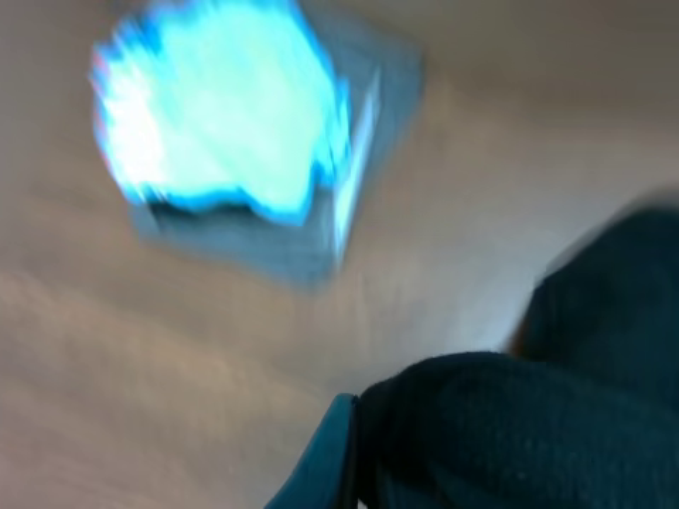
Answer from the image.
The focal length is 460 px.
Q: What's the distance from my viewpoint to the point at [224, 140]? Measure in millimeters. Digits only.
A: 445
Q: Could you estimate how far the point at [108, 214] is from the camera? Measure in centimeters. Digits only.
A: 59.6
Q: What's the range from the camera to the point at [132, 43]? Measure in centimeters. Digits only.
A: 47.6
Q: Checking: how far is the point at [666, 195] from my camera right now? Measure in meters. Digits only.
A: 0.471
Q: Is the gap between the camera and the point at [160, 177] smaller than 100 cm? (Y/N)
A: Y.
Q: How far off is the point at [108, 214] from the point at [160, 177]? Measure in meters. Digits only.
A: 0.184
